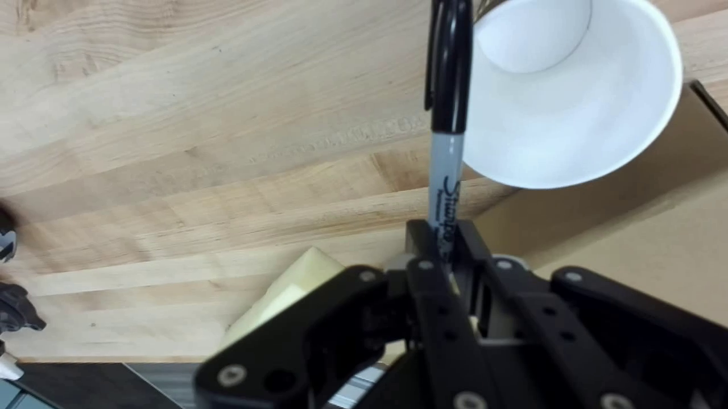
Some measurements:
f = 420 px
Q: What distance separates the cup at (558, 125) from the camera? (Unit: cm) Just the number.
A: 22.2
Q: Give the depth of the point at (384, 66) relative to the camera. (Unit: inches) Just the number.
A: 11.4
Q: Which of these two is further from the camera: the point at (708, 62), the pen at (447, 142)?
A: point at (708, 62)
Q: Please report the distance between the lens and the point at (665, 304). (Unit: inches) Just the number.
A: 4.3
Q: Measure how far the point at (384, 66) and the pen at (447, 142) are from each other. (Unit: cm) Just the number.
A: 16.0
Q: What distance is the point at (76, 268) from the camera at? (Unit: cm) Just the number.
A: 56.8
